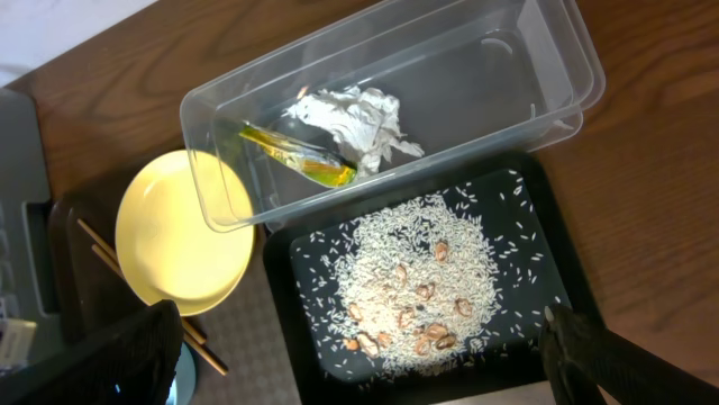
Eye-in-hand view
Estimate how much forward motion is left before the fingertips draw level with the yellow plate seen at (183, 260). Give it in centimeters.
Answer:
28.6 cm.
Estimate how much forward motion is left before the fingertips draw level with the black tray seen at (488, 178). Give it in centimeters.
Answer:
25.4 cm.
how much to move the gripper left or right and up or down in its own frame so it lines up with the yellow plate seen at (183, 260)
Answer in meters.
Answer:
Left by 0.205 m and down by 0.170 m.
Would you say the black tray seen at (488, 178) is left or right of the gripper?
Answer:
Right.
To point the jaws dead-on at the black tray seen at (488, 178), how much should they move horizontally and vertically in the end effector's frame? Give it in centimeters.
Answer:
Right by 12.4 cm and down by 5.3 cm.
